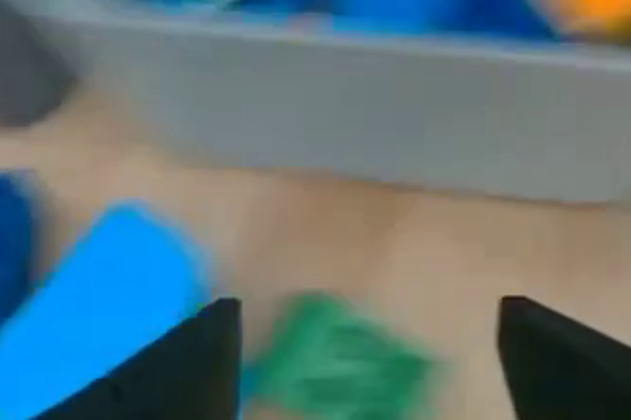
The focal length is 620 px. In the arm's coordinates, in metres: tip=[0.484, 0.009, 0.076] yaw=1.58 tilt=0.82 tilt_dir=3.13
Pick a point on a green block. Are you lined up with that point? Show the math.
Green block: pixel (347, 375)
Going straight down, the gripper lands at: (344, 384)
Gap right in the image ≈ 0.001 m
Gap up in the image ≈ 0.002 m
Image right, in the arm's axes = (cos(yaw), sin(yaw)) = (cos(1.58), sin(1.58)) = (-0.009, 1.000)
Image up, in the arm's axes = (-sin(yaw), cos(yaw)) = (-1.000, -0.009)
Move = gap right × image right + gap up × image up = 0.001 × (-0.009, 1.000) + 0.002 × (-1.000, -0.009) = (-0.002, 0.001) m
Target = tip + move = (0.484, 0.009) + (-0.002, 0.001) = (0.482, 0.010) m
Length of the move = √((-0.002)² + 0.001²) = 0.002 m
Lined up (within 0.02 m)? 0.002 < 0.02, so yes
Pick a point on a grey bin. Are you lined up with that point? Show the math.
Grey bin: pixel (499, 118)
Going straight down, the gripper lands at: (344, 384)
Gap right in the image ≈ 0.038 m
Gap up in the image ≈ 0.056 m
Image right, in the arm's axes = (cos(yaw), sin(yaw)) = (cos(1.58), sin(1.58)) = (-0.009, 1.000)
Image up, in the arm's axes = (-sin(yaw), cos(yaw)) = (-1.000, -0.009)
Move = gap right × image right + gap up × image up = 0.038 × (-0.009, 1.000) + 0.056 × (-1.000, -0.009) = (-0.056, 0.037) m
Target = tip + move = (0.484, 0.009) + (-0.056, 0.037) = (0.428, 0.046) m
Length of the move = √((-0.056)² + 0.037²) = 0.067 m
Lined up (within 0.02 m)? 0.067 ≥ 0.02, so no
